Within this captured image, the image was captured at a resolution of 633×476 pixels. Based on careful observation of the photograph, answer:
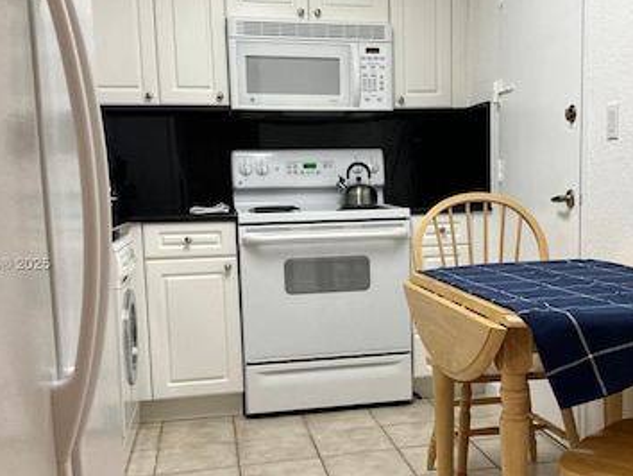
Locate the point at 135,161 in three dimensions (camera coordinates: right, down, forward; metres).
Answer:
(-0.93, -0.39, 4.12)

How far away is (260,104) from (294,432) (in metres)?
1.59

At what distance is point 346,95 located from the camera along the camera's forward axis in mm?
3931

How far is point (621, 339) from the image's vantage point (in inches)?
60.5

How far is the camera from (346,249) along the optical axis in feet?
11.9

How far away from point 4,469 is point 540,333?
1144 millimetres

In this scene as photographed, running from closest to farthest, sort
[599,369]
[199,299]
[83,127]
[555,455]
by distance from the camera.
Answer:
[83,127] < [599,369] < [555,455] < [199,299]

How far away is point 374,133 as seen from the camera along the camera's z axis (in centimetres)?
425

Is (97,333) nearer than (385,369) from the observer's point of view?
Yes

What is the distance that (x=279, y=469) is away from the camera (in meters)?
2.98

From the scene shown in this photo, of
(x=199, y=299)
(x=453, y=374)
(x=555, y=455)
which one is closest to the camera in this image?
(x=453, y=374)

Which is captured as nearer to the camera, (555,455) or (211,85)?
(555,455)

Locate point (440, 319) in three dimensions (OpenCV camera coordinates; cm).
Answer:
(33, 22, 203)

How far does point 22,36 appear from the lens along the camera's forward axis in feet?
2.82

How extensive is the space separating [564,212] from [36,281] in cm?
247

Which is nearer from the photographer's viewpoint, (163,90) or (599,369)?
(599,369)

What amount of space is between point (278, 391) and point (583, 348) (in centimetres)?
229

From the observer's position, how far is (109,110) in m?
4.01

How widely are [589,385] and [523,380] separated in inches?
9.6

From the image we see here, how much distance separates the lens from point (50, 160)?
0.96m

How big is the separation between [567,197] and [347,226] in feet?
3.56

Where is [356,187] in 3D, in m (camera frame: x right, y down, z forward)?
(0.22, -0.27, 4.08)

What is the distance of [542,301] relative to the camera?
176 cm
